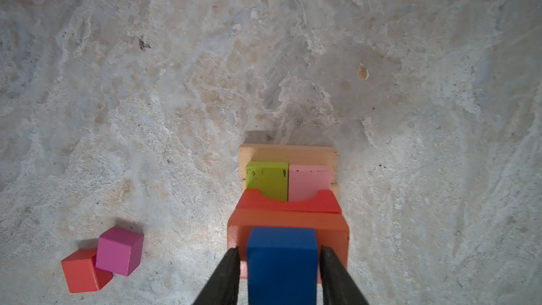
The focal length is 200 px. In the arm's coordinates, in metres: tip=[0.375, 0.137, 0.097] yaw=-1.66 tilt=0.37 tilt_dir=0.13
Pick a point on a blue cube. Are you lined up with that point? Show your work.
Blue cube: at (282, 249)
Going straight down, the gripper lands at: (276, 261)
Offset right in the picture ≈ 0.003 m
Offset up in the picture ≈ 0.010 m
Picture right, in the arm's axes = (cos(yaw), sin(yaw)) = (cos(-1.66), sin(-1.66)) = (-0.089, -0.996)
Picture up, in the arm's axes = (-sin(yaw), cos(yaw)) = (0.996, -0.089)
Move = offset right × picture right + offset up × picture up = 0.003 × (-0.089, -0.996) + 0.010 × (0.996, -0.089) = (0.010, -0.004) m
Target = tip + move = (0.375, 0.137) + (0.010, -0.004) = (0.385, 0.133) m
Length of the move = √(0.010² + (-0.004)²) = 0.011 m
Lined up (within 0.02 m)? 0.011 < 0.02, so yes
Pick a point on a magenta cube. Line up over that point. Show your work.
Magenta cube: at (119, 248)
Going straight down, the gripper lands at: (276, 261)
Offset right in the picture ≈ -0.141 m
Offset up in the picture ≈ -0.041 m (measured in the arm's xy plane; from this camera angle, the point appears above the landing spot)
Picture right, in the arm's axes = (cos(yaw), sin(yaw)) = (cos(-1.66), sin(-1.66)) = (-0.089, -0.996)
Picture up, in the arm's axes = (-sin(yaw), cos(yaw)) = (0.996, -0.089)
Move = offset right × picture right + offset up × picture up = -0.141 × (-0.089, -0.996) + (-0.041) × (0.996, -0.089) = (-0.028, 0.144) m
Target = tip + move = (0.375, 0.137) + (-0.028, 0.144) = (0.347, 0.281) m
Length of the move = √((-0.028)² + 0.144²) = 0.147 m
Lined up to begin with (within 0.02 m)? 0.147 ≥ 0.02, so no
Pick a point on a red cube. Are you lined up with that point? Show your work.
Red cube: at (87, 278)
Going straight down, the gripper lands at: (276, 261)
Offset right in the picture ≈ -0.175 m
Offset up in the picture ≈ -0.070 m
Picture right, in the arm's axes = (cos(yaw), sin(yaw)) = (cos(-1.66), sin(-1.66)) = (-0.089, -0.996)
Picture up, in the arm's axes = (-sin(yaw), cos(yaw)) = (0.996, -0.089)
Move = offset right × picture right + offset up × picture up = -0.175 × (-0.089, -0.996) + (-0.070) × (0.996, -0.089) = (-0.054, 0.181) m
Target = tip + move = (0.375, 0.137) + (-0.054, 0.181) = (0.321, 0.318) m
Length of the move = √((-0.054)² + 0.181²) = 0.189 m
Lined up (within 0.02 m)? 0.189 ≥ 0.02, so no
